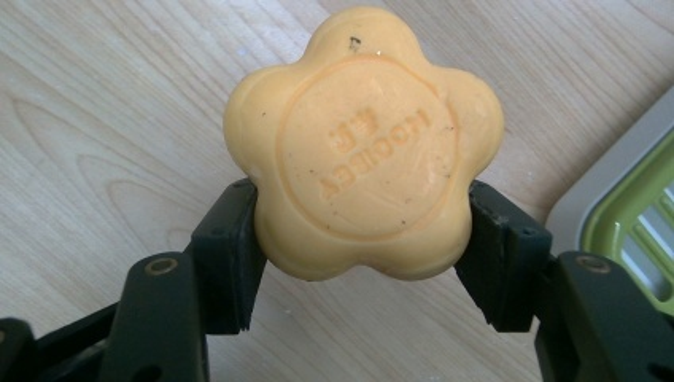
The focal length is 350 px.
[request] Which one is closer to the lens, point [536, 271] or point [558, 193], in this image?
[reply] point [536, 271]
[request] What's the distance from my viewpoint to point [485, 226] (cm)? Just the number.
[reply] 7.8
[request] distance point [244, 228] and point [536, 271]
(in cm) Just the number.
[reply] 6.2
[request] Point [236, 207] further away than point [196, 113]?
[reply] Nope.
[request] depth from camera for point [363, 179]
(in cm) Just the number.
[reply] 7.2
